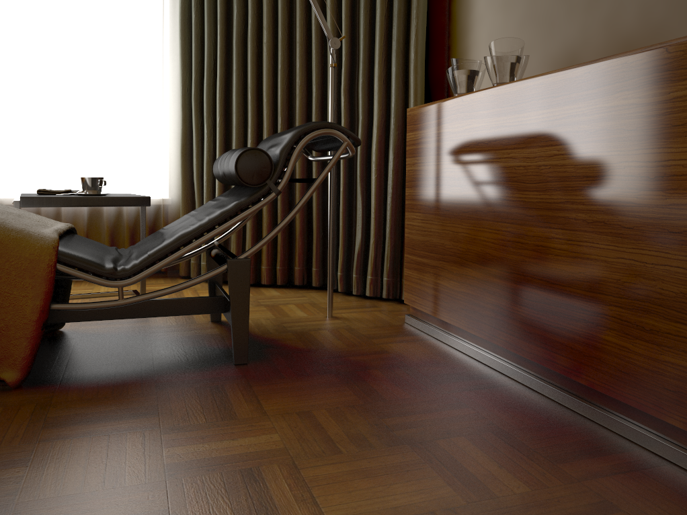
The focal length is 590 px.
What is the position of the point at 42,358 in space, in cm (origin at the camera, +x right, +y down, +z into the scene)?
(-99, 33, 198)

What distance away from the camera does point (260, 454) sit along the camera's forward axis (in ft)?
4.34

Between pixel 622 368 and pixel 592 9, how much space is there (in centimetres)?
129

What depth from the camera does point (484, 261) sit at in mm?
1930

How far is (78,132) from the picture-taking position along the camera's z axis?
3.36 meters

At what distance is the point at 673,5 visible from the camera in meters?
1.70

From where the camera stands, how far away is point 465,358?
2.04 m

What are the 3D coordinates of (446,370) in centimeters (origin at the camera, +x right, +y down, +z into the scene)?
(32, 35, 192)

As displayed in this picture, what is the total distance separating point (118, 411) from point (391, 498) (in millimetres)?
772

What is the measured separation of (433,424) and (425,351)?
2.07 feet

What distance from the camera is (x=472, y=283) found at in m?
2.01

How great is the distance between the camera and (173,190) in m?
3.58

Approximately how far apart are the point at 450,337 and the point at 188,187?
1.99 metres

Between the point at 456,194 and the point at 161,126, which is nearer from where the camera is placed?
the point at 456,194

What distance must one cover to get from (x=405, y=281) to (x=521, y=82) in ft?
3.41

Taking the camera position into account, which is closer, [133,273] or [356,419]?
[356,419]

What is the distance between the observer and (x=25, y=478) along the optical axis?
1210 mm

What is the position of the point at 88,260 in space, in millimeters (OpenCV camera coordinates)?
(-769, 8, 1798)

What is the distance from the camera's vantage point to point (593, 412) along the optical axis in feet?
4.99

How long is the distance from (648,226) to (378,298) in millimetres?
1847

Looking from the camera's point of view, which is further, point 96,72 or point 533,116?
point 96,72

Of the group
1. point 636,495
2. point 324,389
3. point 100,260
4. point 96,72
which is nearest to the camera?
point 636,495

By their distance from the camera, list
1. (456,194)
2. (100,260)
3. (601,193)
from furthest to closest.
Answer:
(456,194) > (100,260) > (601,193)
